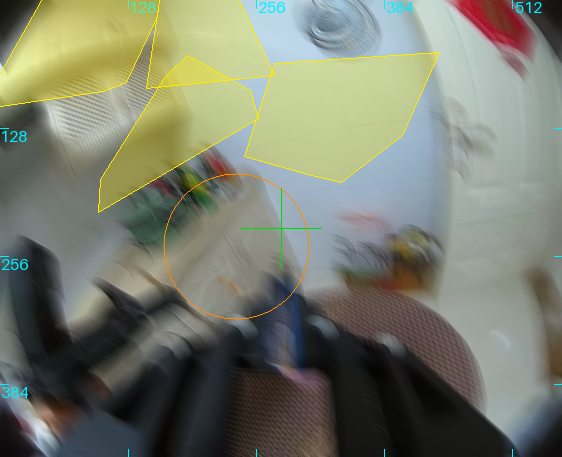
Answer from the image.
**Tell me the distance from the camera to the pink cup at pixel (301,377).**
Close to 0.286 m.

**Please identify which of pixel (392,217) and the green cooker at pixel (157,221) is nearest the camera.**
I'd say the green cooker at pixel (157,221).

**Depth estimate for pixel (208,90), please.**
Its depth is about 0.851 m.

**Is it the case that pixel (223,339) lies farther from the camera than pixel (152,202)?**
no

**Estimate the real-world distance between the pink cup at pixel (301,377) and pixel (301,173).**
Looks like 0.860 m.

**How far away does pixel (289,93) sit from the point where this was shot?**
That's 0.758 m.

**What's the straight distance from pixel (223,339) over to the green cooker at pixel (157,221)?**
Straight line: 0.801 m.

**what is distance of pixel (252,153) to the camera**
Close to 1.012 m.

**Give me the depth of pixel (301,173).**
0.986 m or so.

